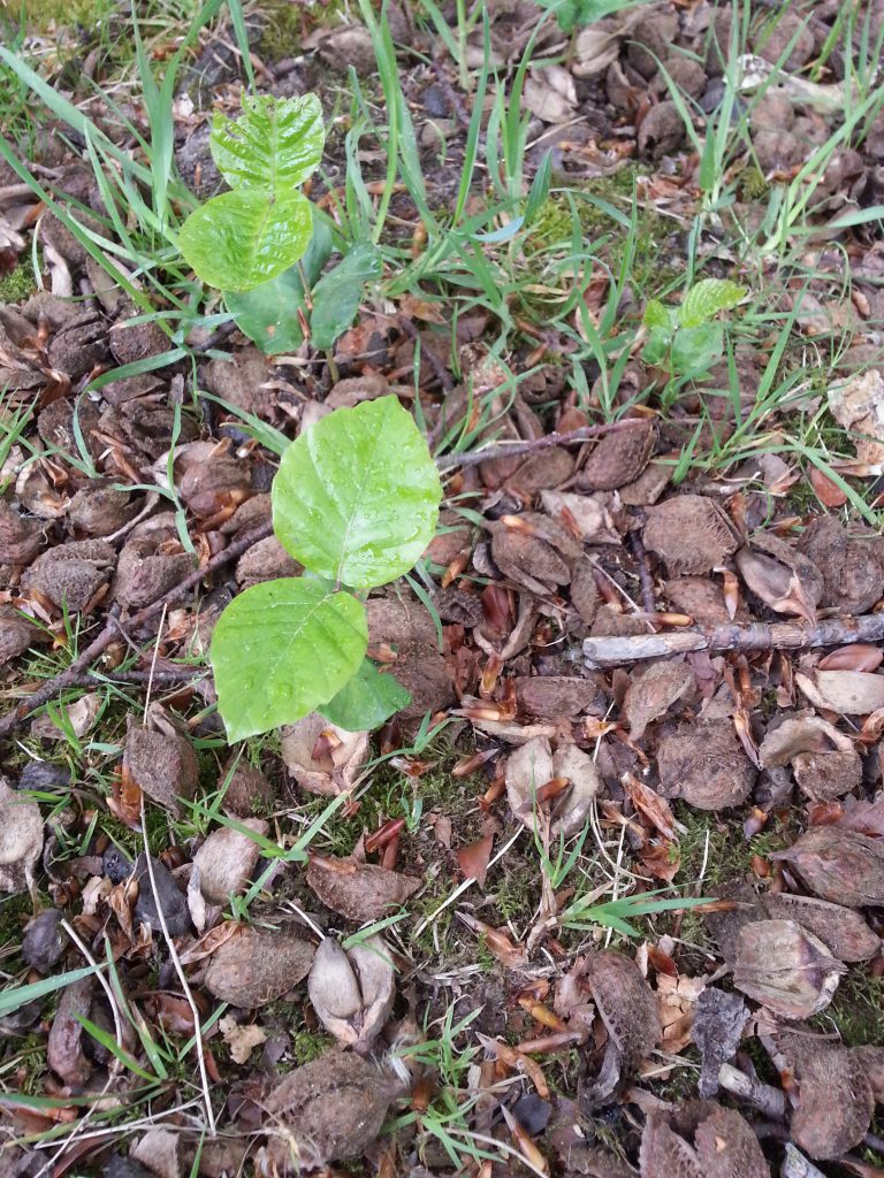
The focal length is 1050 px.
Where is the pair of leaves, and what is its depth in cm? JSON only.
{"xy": [338, 541], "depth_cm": 20.1}
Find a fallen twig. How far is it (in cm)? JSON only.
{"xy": [530, 445], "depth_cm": 25.2}
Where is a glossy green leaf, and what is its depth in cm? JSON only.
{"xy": [358, 494], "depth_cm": 20.0}
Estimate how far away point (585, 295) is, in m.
0.281
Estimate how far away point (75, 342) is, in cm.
26.2
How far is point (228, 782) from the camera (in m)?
0.216
